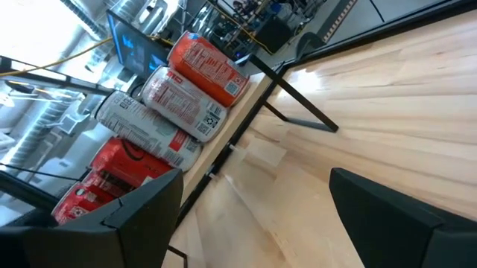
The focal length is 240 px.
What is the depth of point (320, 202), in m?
0.315
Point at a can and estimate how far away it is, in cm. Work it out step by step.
Location: (186, 82)
Opposite edges: (148, 79), (219, 130)
Span in pixels = √((219 - 148)² + (130 - 79)²) = 87 px
Physical span ≈ 12.6 cm
Distance from the camera = focal length · physical span / span in pixels = 240 · 12.6 / 87 = 34.8 cm
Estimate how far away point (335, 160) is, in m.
0.339
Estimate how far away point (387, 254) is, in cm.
7.3
